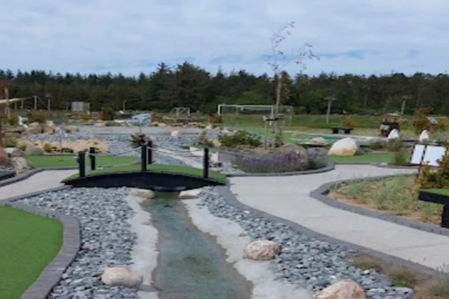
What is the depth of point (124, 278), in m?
4.45
